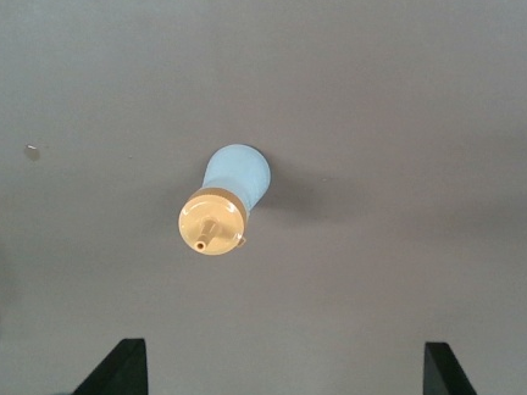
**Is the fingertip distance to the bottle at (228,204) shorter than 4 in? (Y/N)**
N.

